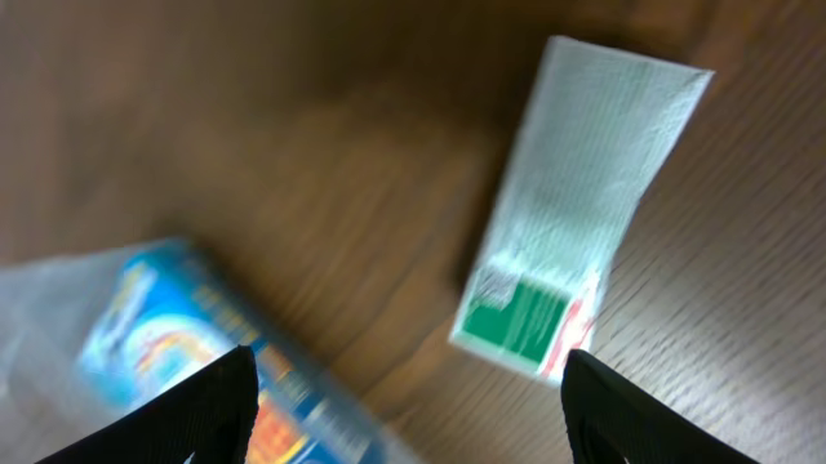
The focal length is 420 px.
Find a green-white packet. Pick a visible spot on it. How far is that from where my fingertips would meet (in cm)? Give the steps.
Where the fingertips would meet: at (408, 383), depth ≈ 9.5 cm
Green-white packet: at (614, 97), depth ≈ 13.6 cm
Forward = object depth - fingertip depth = 13.6 - 9.5 = 4.1 cm
Right of the fingertips ≈ 6.7 cm
Down from the fingertips ≈ -7.8 cm
Straight-line distance = sqrt(forward^2 + right^2 + down^2) = sqrt(4.1^2 + 6.7^2 + (-7.8)^2) = 11.1 cm
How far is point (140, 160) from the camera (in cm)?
24.2
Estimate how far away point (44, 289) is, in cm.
22.1
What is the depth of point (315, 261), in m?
0.218
